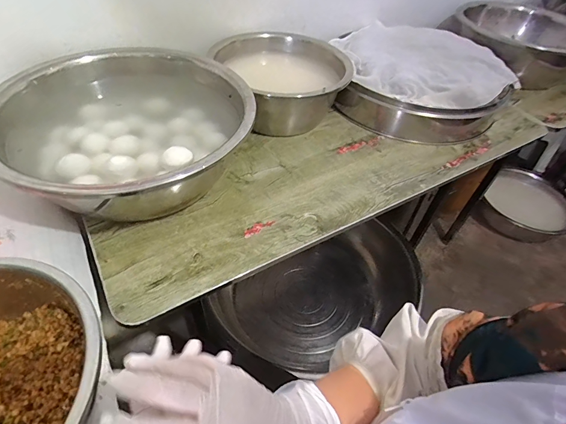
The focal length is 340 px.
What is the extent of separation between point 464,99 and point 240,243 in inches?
26.33

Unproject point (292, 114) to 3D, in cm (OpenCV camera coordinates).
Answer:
(2.1, -22.7, 78.8)

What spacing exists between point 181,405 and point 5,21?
82.1 cm

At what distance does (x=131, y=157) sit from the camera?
24.18 inches

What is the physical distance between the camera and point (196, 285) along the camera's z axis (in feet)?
1.825

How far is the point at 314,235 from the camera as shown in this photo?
2.141 ft

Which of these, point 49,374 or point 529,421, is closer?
point 529,421

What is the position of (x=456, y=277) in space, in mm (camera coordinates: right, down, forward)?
(791, 297, 1547)

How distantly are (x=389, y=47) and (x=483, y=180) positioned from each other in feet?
3.176

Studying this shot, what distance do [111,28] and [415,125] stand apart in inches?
30.24

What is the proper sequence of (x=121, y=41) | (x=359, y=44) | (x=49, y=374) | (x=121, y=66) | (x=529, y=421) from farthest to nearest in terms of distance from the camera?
(x=359, y=44) → (x=121, y=41) → (x=121, y=66) → (x=49, y=374) → (x=529, y=421)

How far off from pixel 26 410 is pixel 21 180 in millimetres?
292

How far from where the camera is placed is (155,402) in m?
0.238

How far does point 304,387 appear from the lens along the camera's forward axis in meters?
0.311

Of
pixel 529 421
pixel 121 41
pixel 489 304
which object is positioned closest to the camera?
pixel 529 421

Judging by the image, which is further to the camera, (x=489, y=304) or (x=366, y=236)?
(x=489, y=304)

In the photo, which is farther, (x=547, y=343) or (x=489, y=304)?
(x=489, y=304)

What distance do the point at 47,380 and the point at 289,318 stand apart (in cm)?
94.3

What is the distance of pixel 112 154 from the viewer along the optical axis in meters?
0.618

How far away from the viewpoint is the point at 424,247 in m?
1.617

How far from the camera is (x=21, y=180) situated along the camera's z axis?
470mm

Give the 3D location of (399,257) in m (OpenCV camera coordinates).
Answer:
(0.420, 0.163, 1.224)

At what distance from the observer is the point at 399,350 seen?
0.337 m
